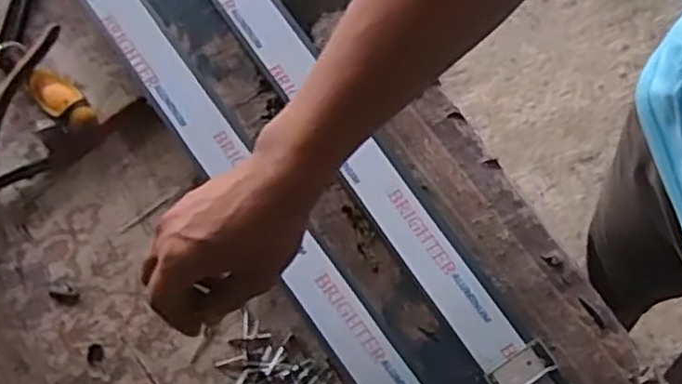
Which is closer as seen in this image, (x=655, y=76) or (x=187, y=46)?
(x=655, y=76)

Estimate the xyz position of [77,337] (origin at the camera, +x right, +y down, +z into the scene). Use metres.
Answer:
(-0.210, 0.118, 0.606)

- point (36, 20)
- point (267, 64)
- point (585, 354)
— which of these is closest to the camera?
point (585, 354)

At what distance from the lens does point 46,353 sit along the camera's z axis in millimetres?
605

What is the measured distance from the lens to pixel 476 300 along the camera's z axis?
0.55 m

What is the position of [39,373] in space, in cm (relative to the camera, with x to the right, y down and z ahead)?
(-23.8, 14.6, 60.1)

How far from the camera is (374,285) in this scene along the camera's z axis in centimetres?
59.0

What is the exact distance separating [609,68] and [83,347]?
1236 millimetres

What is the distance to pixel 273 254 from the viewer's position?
49.5 cm

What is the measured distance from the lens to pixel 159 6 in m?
0.71

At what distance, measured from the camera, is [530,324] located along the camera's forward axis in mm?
564

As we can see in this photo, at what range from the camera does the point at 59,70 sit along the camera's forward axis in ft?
2.30

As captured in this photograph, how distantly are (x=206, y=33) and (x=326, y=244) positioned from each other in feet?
0.77

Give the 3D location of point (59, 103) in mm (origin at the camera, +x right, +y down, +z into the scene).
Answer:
(-234, -72, 654)

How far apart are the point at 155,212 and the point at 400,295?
0.725 feet

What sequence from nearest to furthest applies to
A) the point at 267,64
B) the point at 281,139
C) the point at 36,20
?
the point at 281,139 → the point at 267,64 → the point at 36,20

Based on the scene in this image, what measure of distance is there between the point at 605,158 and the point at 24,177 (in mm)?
1094

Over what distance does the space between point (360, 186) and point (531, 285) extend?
16.2 centimetres

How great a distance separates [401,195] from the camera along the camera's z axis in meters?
0.59

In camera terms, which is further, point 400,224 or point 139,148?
point 139,148

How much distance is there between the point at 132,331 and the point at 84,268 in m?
0.07

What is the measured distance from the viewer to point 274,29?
66.2 cm

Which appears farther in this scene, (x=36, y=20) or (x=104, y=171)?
(x=36, y=20)
